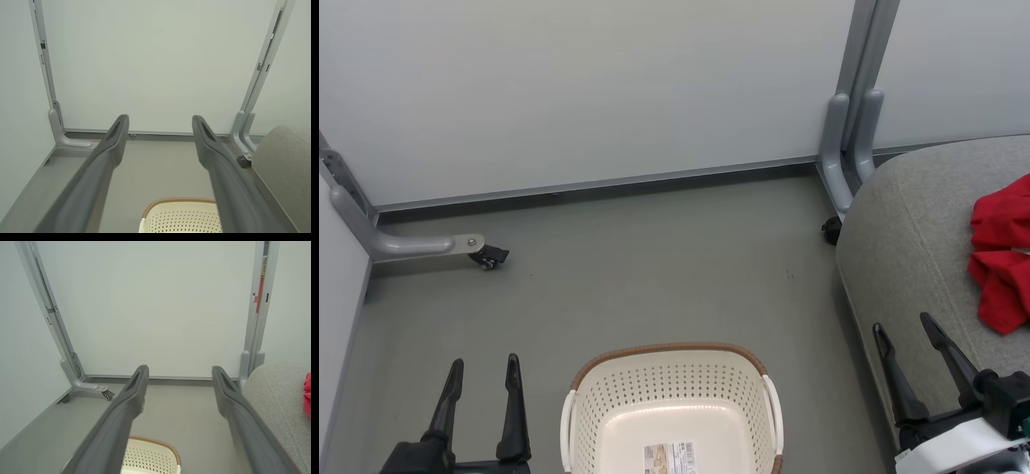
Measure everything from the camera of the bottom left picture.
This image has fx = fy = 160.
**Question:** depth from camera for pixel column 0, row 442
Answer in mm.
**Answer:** It's roughly 620 millimeters from the lens.

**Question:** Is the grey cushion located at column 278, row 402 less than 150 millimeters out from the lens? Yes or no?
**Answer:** No

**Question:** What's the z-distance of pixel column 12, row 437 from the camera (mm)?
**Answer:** Its depth is about 659 millimeters.

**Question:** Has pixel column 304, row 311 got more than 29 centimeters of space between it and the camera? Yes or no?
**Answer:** Yes

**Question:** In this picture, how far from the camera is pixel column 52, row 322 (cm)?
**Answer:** About 85.6 centimeters.

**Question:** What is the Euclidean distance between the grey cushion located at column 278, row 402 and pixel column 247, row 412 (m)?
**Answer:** Somewhere around 0.333 meters.

